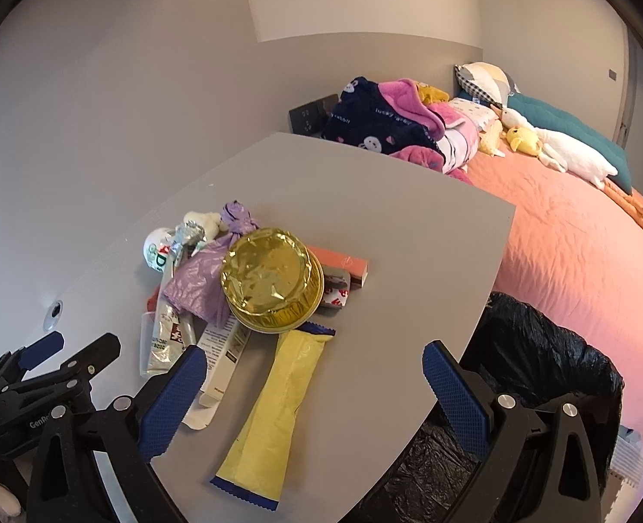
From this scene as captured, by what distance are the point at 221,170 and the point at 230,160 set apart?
0.039 meters

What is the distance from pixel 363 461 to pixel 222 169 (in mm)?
484

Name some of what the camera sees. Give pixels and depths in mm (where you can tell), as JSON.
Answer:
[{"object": "gold foil bowl", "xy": [272, 279], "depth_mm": 183}, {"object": "bed", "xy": [572, 249]}, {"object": "white carton", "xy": [222, 361], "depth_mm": 186}, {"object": "purple bag", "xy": [201, 288], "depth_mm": 207}, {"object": "small pink box", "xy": [343, 264], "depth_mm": 241}, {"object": "black bag", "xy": [529, 370], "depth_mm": 305}]

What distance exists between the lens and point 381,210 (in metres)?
0.315

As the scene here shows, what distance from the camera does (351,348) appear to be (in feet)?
0.678

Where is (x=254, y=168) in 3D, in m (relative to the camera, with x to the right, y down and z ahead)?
(-0.114, -0.160, 0.430)

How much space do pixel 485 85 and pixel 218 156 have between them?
1.632 m

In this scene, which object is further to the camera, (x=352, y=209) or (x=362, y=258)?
(x=352, y=209)

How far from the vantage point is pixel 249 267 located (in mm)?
187

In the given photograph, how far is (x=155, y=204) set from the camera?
402mm

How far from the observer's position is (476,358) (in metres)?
0.386

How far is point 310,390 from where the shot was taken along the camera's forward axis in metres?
0.186

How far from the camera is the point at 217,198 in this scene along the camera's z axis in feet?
1.254

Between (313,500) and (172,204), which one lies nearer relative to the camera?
(313,500)

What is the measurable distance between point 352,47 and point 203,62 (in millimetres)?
447

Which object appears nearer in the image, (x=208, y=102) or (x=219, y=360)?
(x=219, y=360)

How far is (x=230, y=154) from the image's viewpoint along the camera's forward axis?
0.479m

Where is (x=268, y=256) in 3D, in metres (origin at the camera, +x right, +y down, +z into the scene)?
(-0.038, -0.004, 0.190)
